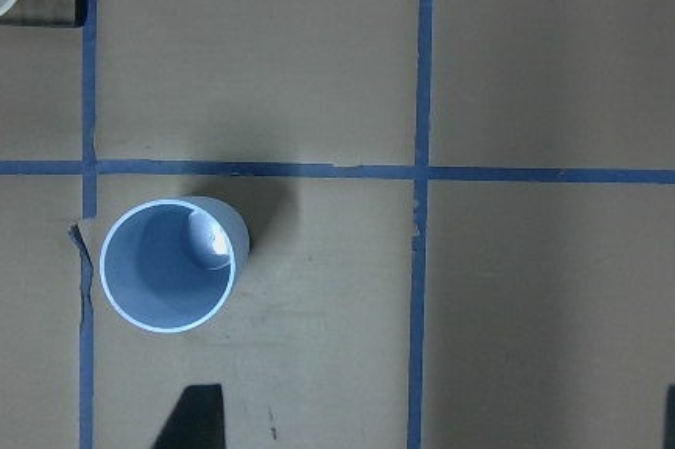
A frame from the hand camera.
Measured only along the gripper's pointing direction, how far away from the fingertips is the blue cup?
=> 0.357 m
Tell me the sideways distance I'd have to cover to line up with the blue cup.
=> Left: 0.164 m
